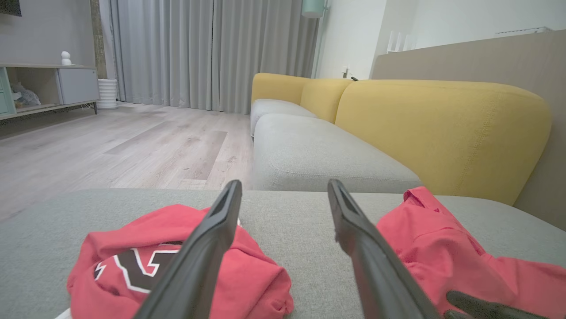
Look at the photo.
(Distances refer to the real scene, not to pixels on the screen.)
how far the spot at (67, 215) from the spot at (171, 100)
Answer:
approx. 353 cm
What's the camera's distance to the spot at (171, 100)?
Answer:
approx. 334 cm
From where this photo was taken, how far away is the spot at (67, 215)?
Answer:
approx. 30 cm
